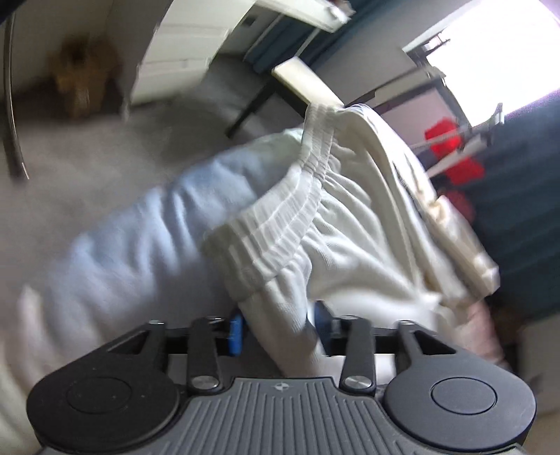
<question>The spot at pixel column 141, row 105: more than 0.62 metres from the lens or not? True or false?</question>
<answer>true</answer>
